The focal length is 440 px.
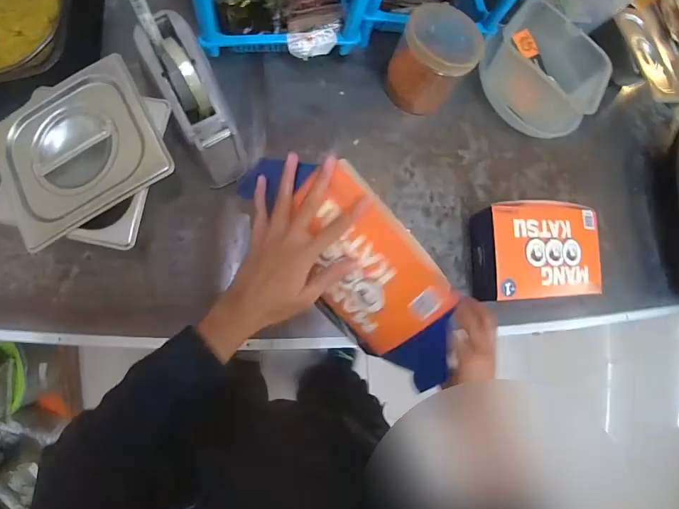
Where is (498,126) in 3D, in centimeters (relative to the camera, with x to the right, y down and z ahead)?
(23.0, -17.8, 57.9)

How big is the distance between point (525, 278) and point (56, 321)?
1.857ft

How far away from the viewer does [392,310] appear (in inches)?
15.70

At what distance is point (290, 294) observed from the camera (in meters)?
0.40

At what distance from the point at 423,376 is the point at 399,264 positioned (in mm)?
123

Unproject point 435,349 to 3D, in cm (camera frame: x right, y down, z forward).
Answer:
(8.9, 8.6, 38.7)

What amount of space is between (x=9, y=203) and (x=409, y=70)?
0.51 metres

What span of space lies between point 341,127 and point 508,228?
0.780 feet

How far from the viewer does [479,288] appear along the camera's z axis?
20.26 inches

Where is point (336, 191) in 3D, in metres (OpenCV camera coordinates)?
(-0.002, -0.056, 0.388)

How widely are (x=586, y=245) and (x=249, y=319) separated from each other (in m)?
0.42

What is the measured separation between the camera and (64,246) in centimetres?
46.0

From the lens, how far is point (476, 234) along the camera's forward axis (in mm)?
525

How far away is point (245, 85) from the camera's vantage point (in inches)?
20.52

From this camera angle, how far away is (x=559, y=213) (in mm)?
500

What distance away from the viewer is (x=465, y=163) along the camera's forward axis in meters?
0.56

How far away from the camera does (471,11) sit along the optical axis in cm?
56.4

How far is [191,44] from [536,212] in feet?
1.46
